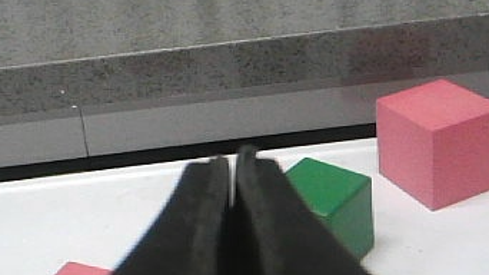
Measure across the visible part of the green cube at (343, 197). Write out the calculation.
Actual size ≈ 5.9 cm
Opposite edges: (307, 158), (374, 231)
Size in pixels = √((374 − 307)² + (231 − 158)²) = 99 px
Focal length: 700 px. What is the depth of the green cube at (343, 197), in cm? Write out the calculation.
Depth = focal length × actual size ÷ size in pixels = 700 × 5.9 ÷ 99 = 41.7 cm
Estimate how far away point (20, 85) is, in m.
0.54
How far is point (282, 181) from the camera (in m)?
0.11
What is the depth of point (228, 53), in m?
0.54
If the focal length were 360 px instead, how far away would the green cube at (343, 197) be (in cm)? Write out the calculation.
Depth = focal length × actual size ÷ size in pixels = 360 × 5.9 ÷ 99 = 21.5 cm
